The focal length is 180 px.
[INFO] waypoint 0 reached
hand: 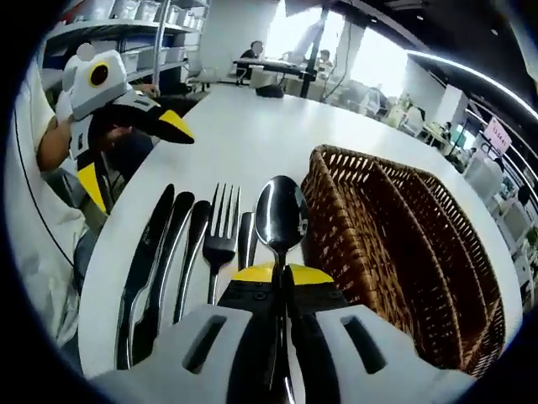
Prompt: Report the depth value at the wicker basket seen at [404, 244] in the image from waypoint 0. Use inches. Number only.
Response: 5.1

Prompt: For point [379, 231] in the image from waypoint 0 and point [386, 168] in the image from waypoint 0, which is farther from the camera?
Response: point [386, 168] in the image from waypoint 0

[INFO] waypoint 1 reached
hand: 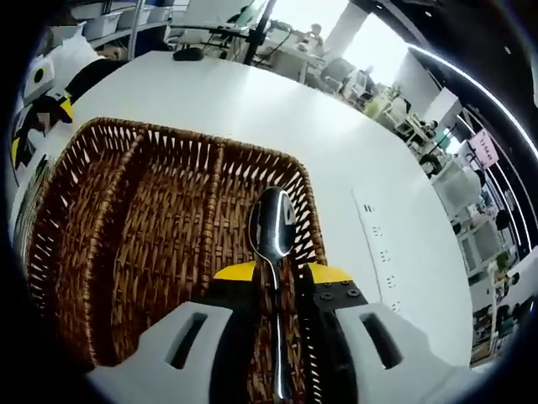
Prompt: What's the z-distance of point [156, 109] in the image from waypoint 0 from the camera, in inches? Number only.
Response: 5.7

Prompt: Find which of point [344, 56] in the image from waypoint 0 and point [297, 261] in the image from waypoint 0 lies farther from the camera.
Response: point [344, 56] in the image from waypoint 0

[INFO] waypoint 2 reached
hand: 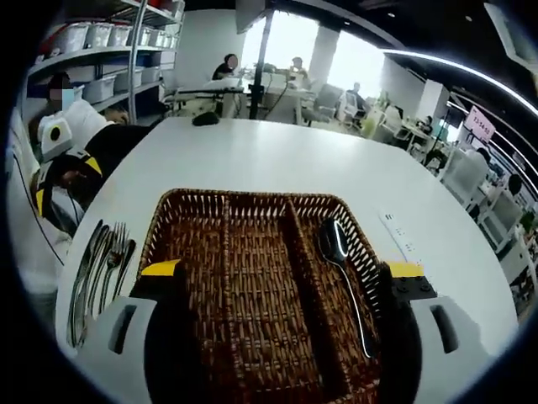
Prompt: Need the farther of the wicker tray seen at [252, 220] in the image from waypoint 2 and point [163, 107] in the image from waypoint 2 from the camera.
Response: point [163, 107] in the image from waypoint 2

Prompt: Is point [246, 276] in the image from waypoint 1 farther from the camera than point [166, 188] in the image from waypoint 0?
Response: no

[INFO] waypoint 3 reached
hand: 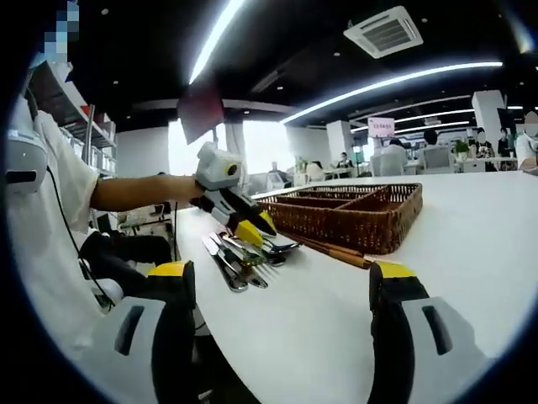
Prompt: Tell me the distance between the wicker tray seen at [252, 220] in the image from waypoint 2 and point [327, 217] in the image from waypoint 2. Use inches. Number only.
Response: 4.2

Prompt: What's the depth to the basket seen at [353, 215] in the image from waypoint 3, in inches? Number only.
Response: 8.3

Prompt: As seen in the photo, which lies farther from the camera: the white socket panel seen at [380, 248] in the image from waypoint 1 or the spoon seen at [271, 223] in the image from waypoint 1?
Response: white socket panel

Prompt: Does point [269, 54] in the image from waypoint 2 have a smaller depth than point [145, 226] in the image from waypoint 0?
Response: no

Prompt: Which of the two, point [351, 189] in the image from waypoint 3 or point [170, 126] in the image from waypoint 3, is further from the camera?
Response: point [170, 126] in the image from waypoint 3

